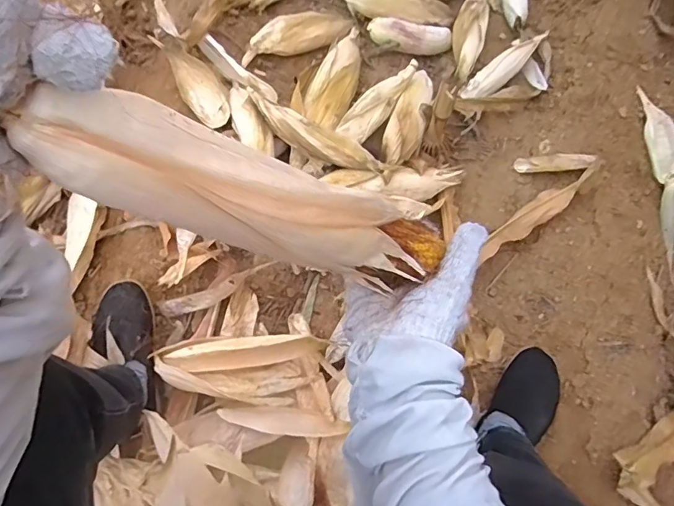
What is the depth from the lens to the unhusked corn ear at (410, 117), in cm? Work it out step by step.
Opposite edges: (424, 70), (393, 164)
True size parallel to the image plane ≈ 18.6 cm
Size in pixels = √((424 - 393)² + (164 - 70)²) = 99 px
Focal length ≈ 480 px
Depth = focal length · true size / size in pixels = 480 · 18.6 / 99 = 90.2 cm
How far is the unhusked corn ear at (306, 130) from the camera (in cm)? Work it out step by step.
Opposite edges: (251, 97), (383, 165)
True size parallel to the image plane ≈ 27.0 cm
Size in pixels = √((383 - 251)² + (165 - 97)²) = 148 px
Depth = focal length · true size / size in pixels = 480 · 27.0 / 148 = 87.6 cm
